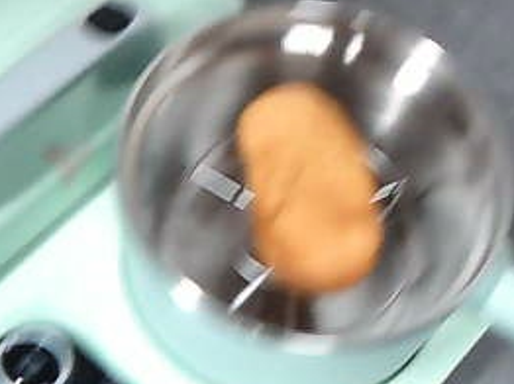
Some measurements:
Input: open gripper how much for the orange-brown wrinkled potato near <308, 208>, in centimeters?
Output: 5 cm
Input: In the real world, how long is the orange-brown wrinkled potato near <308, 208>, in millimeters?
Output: 91 mm
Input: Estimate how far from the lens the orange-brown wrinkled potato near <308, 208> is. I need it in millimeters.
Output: 341 mm
